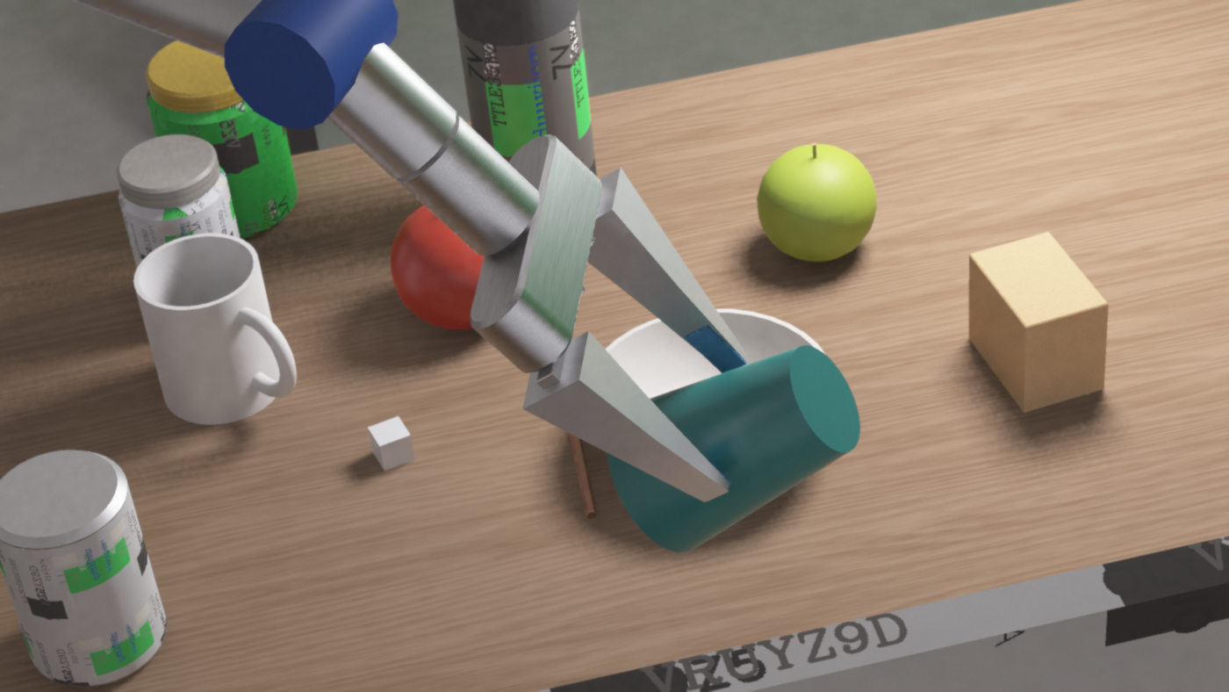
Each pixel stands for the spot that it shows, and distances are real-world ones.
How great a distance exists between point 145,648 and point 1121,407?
22.22 inches

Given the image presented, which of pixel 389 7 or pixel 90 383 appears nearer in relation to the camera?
pixel 389 7

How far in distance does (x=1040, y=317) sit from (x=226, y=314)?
466 mm

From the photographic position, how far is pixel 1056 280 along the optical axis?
140.0 centimetres

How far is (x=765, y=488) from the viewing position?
1.187 m

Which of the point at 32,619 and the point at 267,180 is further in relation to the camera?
the point at 267,180

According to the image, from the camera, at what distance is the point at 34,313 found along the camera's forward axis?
156.6 centimetres

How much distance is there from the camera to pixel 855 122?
5.424 feet

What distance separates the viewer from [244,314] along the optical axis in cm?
142.1

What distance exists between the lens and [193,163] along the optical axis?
1488 mm

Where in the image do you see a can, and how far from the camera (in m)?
(78, 568), 1.249 m

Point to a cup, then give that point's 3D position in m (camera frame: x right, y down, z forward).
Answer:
(745, 442), at (0.063, 0.046, 1.172)

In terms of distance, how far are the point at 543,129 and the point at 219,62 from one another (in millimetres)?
216

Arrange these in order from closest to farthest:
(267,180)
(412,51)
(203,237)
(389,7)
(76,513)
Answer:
(389,7), (76,513), (203,237), (267,180), (412,51)

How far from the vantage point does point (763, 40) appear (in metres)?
3.337

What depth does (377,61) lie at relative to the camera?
106.3cm

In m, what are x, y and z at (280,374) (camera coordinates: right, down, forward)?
(-0.194, 0.017, 1.426)

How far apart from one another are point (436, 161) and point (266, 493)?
1.277 feet

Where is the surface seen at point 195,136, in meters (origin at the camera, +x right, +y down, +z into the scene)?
(-0.265, -0.132, 1.552)
